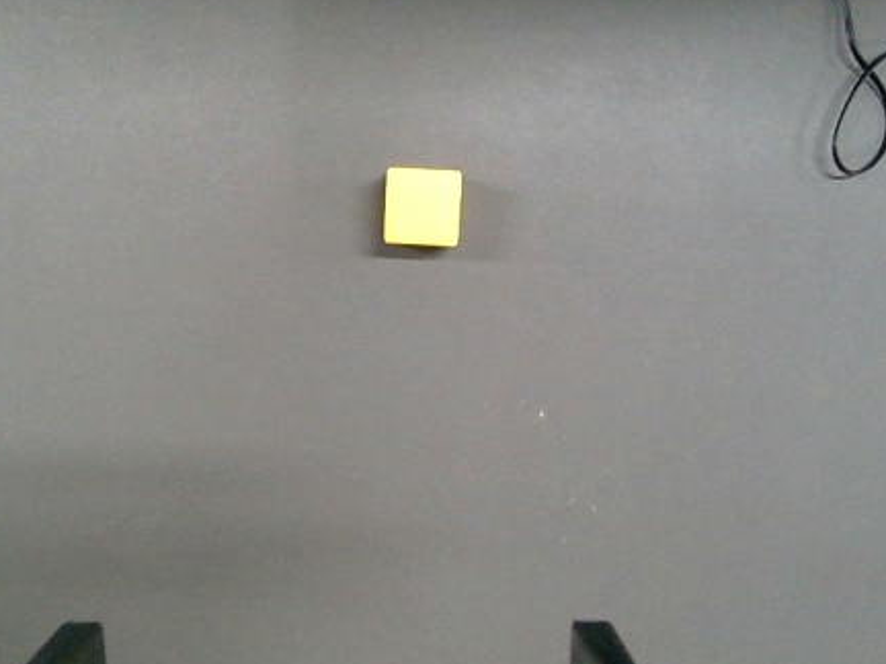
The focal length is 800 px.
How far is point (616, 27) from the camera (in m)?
0.554
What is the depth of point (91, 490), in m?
0.628
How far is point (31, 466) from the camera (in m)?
0.627
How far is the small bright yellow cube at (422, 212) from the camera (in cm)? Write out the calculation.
Actual size ≈ 5.0 cm
Edge pixels: (422, 169), (422, 244)
Size in the image = 244 − 169 = 75 px
Distance from the camera = focal length × actual size ÷ size in the image = 800 × 5.0 ÷ 75 = 53.3 cm
